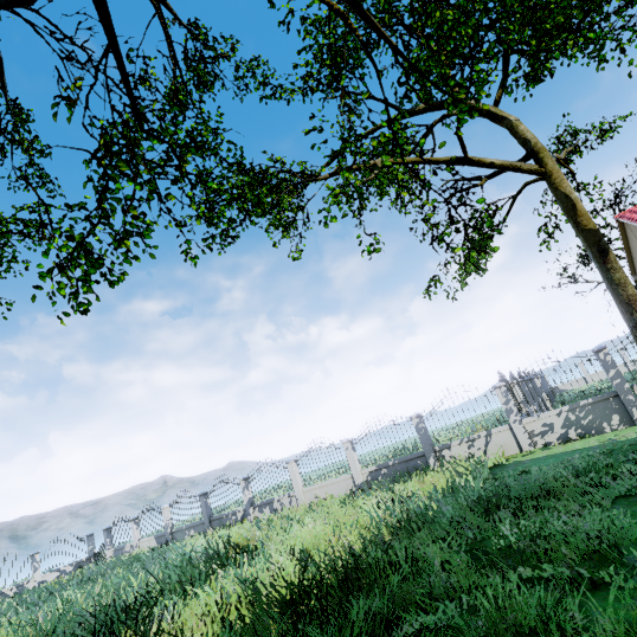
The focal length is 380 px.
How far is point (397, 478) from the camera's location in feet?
45.2

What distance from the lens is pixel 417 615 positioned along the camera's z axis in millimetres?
4177

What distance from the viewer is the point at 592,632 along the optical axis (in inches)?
115

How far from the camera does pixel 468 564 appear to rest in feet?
15.3

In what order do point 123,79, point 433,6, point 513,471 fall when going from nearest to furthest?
point 123,79 → point 513,471 → point 433,6

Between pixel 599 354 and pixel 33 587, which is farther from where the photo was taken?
pixel 33 587

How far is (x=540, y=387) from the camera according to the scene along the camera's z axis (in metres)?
25.6

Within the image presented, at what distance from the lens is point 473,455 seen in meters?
13.1

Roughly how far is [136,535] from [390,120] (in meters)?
25.9

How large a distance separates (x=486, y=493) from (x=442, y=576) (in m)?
3.72

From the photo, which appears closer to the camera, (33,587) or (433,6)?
(433,6)

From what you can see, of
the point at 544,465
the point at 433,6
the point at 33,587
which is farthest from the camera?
the point at 33,587

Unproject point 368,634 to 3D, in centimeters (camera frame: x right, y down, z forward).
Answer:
(52, 327, 383)

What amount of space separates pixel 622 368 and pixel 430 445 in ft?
99.9

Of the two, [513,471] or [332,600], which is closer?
[332,600]

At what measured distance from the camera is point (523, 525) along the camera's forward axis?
5418 millimetres

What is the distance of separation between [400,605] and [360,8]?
1194 centimetres

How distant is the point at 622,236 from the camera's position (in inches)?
980

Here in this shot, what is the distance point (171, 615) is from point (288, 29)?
2547 cm

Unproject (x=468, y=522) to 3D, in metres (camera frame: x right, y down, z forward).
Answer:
(2.43, 3.32, 6.04)

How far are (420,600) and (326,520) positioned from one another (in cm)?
597

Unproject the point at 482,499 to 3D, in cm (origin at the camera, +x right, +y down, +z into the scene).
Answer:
(346, 381, 784)

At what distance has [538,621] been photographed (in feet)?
10.4
